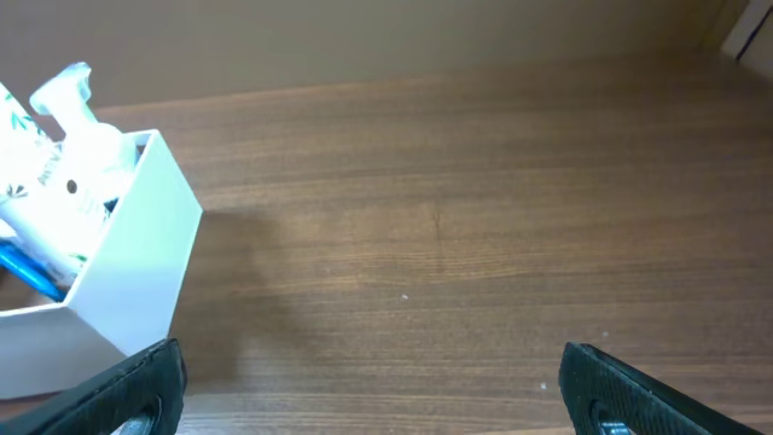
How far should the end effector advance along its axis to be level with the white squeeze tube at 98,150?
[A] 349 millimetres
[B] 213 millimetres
[B]
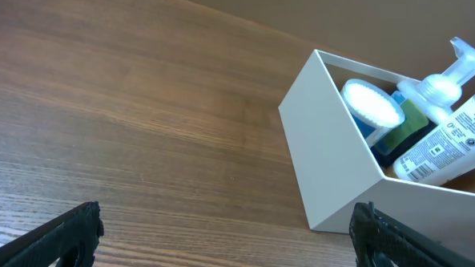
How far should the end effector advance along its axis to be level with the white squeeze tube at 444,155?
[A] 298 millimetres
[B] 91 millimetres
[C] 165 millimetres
[C]
